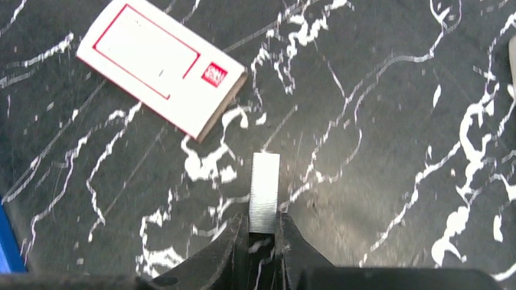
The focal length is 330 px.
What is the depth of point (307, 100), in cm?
15.9
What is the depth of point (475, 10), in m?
0.164
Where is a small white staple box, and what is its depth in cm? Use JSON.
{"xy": [162, 63], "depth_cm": 14.8}
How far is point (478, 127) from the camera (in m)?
0.159
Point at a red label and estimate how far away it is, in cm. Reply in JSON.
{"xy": [214, 74], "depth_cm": 14.8}
